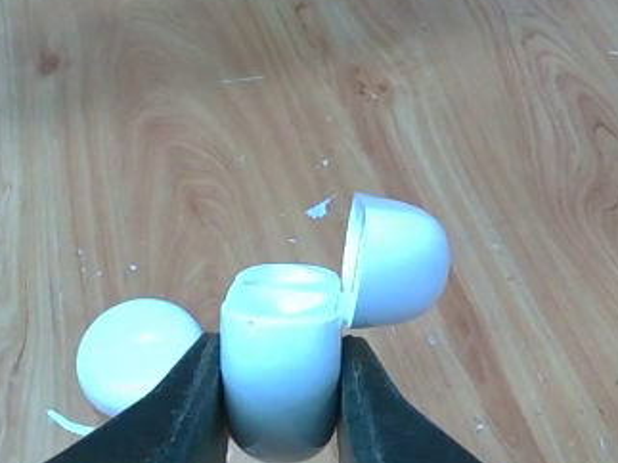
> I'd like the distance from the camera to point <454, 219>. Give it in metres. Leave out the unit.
0.338
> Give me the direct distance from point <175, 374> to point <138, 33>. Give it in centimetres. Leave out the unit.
32.9
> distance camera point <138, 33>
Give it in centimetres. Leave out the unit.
41.3
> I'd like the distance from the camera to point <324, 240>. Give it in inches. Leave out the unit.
13.0
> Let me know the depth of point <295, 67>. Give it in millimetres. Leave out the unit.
395
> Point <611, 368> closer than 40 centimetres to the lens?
Yes
